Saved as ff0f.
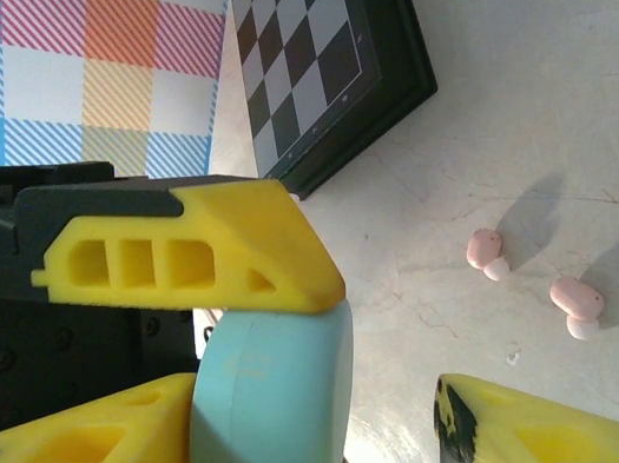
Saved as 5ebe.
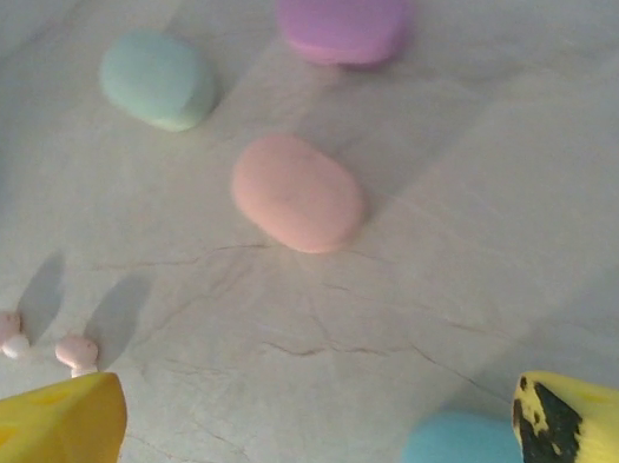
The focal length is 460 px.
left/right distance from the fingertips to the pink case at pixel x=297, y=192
Left 0.8 centimetres.
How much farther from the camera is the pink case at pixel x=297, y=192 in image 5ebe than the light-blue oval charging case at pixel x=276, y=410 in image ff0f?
11.3 centimetres.
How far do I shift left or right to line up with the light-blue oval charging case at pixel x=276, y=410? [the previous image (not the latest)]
Left 0.7 centimetres.
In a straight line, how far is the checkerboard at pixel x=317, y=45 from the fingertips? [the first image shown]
Roughly 27.9 centimetres.
